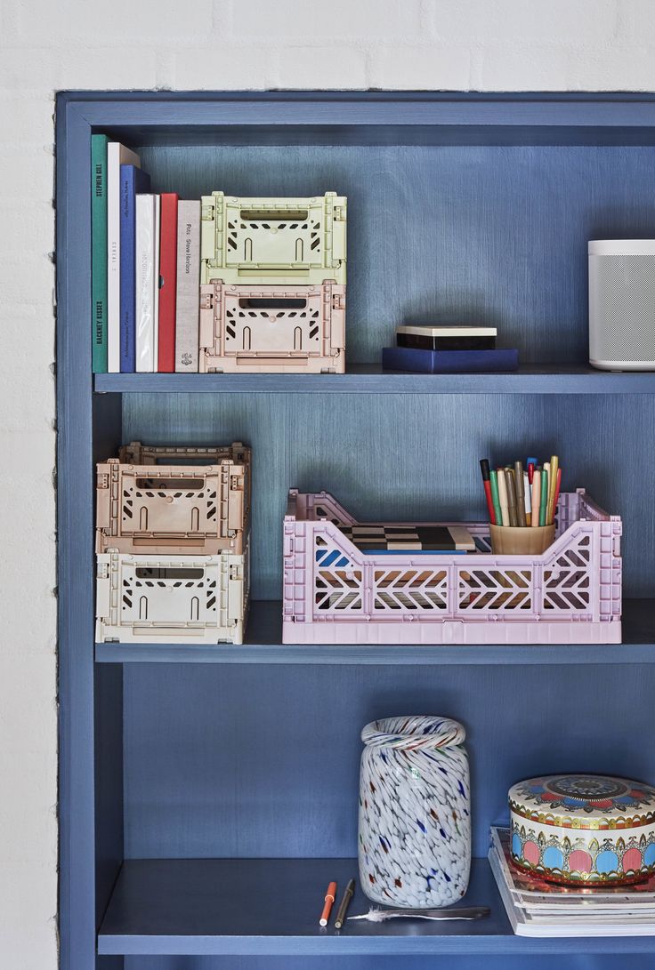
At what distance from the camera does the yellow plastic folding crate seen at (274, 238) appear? Looking through the camera, the yellow plastic folding crate seen at (274, 238) is about 79.7 inches away.
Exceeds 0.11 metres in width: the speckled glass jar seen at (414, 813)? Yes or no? Yes.
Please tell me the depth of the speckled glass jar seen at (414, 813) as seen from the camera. The z-distance from the camera to the speckled glass jar seen at (414, 813) is 83.5 inches.
